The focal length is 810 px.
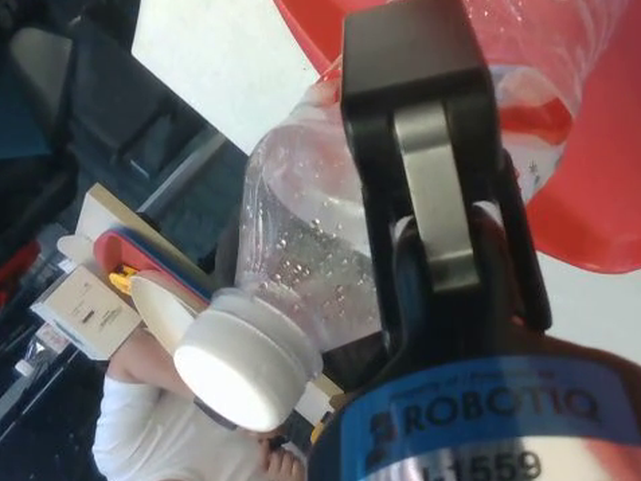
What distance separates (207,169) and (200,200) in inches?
51.87

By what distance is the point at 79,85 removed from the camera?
63.91 inches

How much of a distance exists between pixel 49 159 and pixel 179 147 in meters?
1.037

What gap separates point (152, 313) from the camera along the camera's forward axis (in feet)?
4.437

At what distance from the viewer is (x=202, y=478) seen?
5.963ft

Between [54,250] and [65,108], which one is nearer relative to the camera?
[65,108]

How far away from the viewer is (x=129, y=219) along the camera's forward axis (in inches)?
49.02

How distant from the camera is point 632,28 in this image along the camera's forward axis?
337 mm

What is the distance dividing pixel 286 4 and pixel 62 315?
1.049 meters

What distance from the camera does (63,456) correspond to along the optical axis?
153.11 inches

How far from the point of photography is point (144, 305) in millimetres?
1351

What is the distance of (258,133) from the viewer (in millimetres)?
618

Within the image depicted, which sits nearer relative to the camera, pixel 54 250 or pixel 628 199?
pixel 628 199

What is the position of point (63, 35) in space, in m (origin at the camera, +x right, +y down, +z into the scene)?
(-0.659, -0.527, 2.124)

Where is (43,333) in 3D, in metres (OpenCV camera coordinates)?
(-0.522, 0.176, 1.564)

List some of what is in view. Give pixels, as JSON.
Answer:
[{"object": "bottle", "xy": [307, 234]}]

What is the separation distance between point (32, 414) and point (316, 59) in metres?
3.805

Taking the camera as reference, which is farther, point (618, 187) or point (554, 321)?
point (554, 321)
